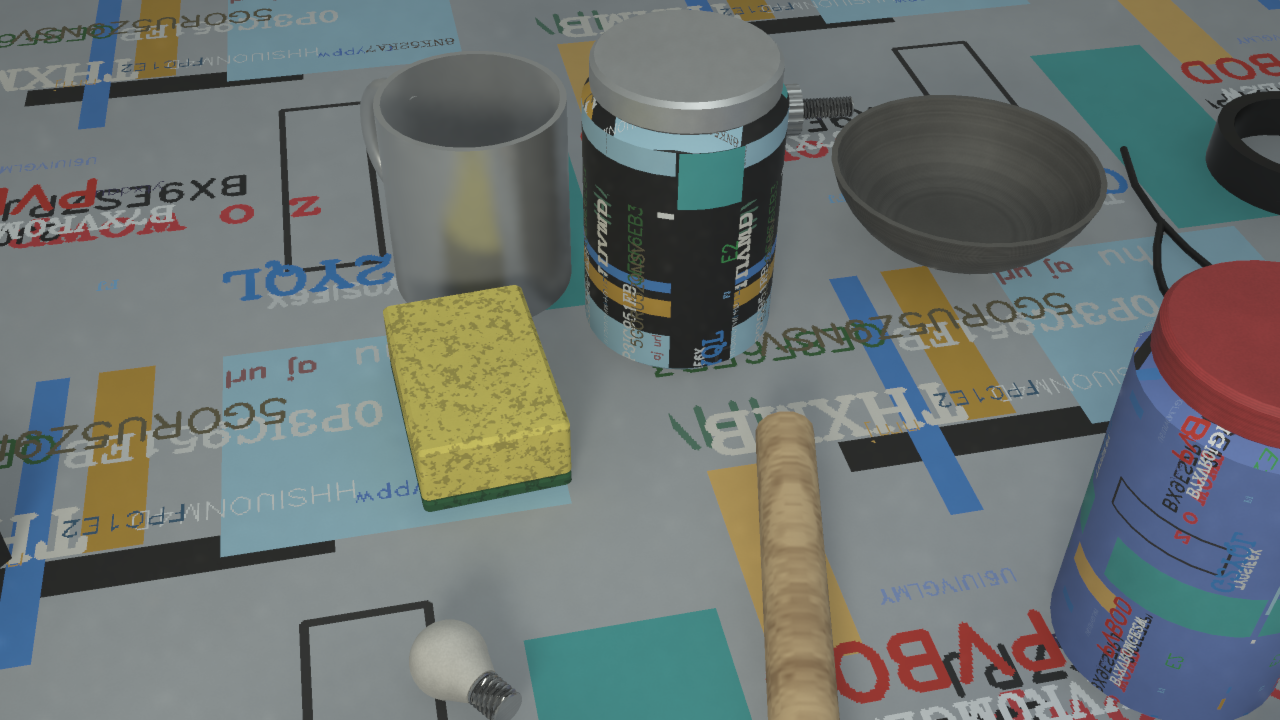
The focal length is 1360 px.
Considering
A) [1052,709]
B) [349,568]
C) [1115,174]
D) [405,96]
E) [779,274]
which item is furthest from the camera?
[1115,174]

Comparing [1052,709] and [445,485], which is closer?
[1052,709]

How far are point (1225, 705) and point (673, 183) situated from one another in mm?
281

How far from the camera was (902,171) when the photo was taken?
2.394ft

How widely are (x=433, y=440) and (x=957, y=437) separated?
228 millimetres

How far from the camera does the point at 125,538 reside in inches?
21.55

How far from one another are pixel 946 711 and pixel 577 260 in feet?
0.985

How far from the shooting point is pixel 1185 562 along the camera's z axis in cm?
43.5

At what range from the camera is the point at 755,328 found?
0.626m

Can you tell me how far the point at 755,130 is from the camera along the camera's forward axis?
1.805 feet

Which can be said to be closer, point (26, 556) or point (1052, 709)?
point (1052, 709)

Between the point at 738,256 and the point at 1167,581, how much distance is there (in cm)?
22.4

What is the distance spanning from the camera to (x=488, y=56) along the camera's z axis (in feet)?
2.114

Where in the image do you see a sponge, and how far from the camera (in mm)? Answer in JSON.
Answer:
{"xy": [477, 398], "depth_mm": 560}

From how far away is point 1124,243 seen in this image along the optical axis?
704 millimetres

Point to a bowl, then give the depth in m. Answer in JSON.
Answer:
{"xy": [967, 181], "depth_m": 0.731}

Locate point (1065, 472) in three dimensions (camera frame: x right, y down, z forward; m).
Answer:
(0.182, 0.048, 0.581)

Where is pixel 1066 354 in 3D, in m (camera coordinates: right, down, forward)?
(0.200, -0.003, 0.638)

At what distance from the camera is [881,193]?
2.358 ft
